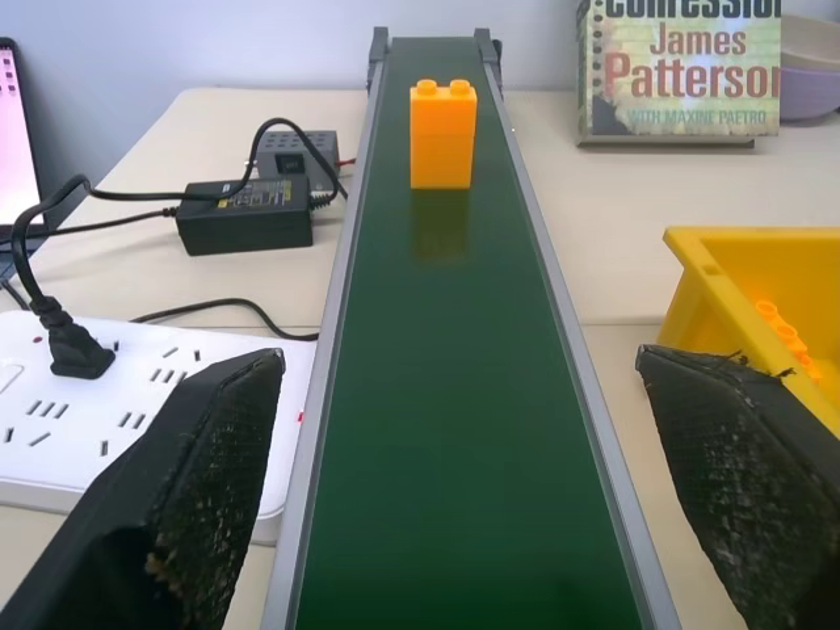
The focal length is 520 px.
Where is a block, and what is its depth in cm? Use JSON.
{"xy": [444, 112], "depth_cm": 24.6}
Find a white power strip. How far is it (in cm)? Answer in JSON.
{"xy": [66, 427], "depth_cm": 21.6}
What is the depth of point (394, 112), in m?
0.36
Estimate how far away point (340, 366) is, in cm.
17.7
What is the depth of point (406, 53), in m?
0.47
